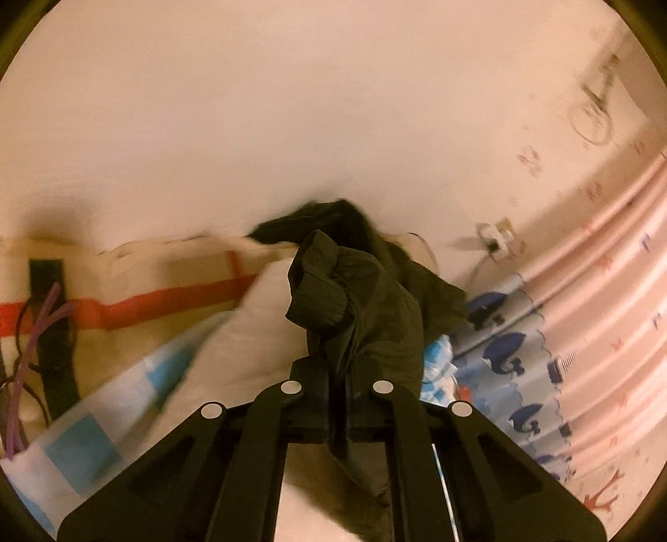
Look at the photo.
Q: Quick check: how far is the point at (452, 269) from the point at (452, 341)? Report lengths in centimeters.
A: 30.2cm.
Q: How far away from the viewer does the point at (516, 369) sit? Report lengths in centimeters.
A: 81.0cm.
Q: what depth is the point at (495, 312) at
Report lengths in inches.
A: 33.7in.
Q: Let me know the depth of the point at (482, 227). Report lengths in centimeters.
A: 92.1cm.
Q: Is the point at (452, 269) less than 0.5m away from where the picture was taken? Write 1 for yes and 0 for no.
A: 0
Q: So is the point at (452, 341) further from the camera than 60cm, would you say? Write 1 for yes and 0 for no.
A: 1
